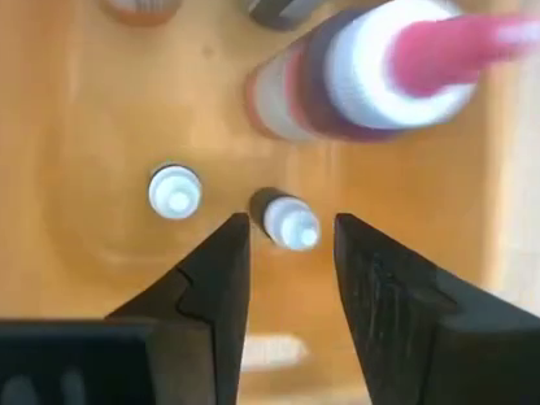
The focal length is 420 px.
Give the sideways, vertical and forward/back distances from the fingertips to the orange tray at [109, 98]. In mm, please. Format: JSON Positive means right and down and forward. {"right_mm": -66, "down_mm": -24, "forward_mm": 73}
